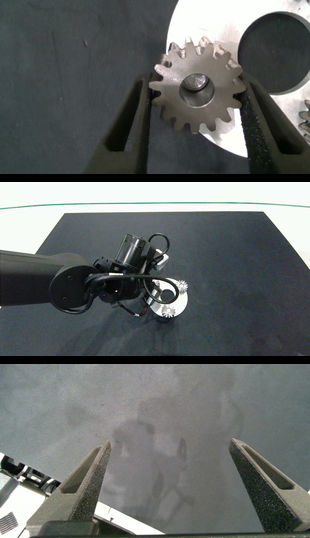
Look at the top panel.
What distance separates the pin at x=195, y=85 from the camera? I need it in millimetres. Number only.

121

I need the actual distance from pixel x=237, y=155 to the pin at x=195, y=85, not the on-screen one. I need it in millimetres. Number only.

74

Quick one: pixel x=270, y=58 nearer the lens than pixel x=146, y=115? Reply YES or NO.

NO

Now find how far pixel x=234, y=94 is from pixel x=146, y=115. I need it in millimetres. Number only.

43

